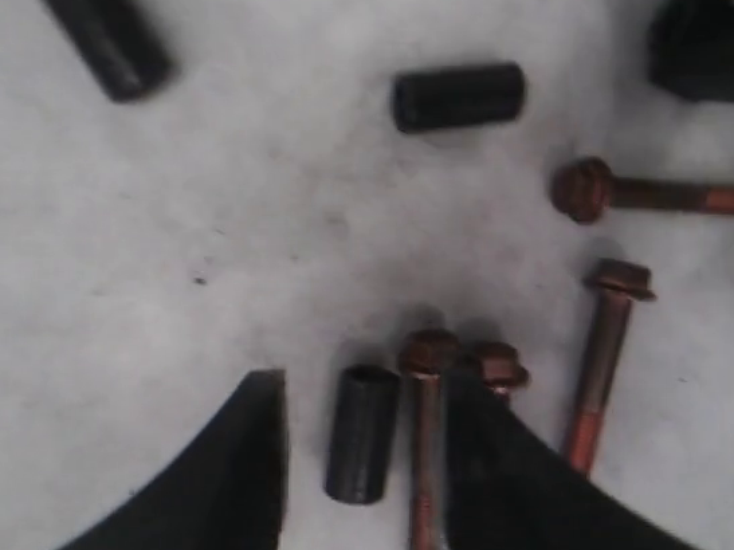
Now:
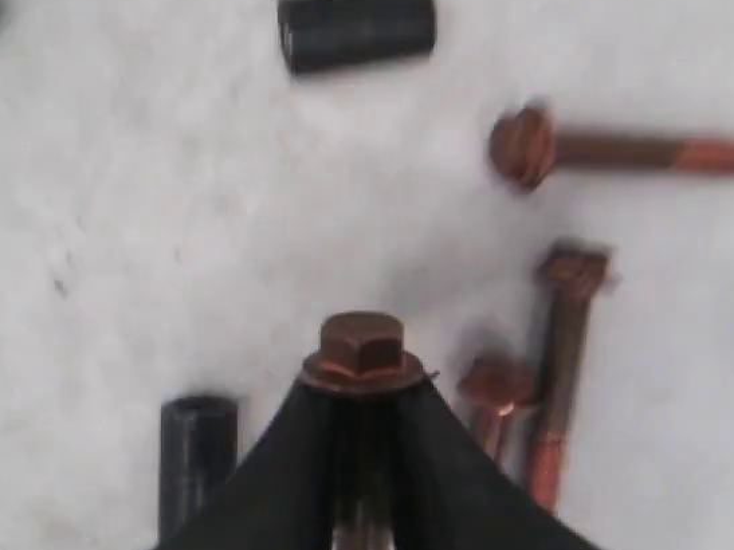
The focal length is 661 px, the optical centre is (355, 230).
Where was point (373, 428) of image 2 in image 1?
moved
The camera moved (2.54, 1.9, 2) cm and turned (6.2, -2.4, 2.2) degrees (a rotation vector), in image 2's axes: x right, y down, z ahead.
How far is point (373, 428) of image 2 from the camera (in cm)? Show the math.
Match in image 1: it moved, so can't triangulate
Estimated depth ≈ 9.9 cm
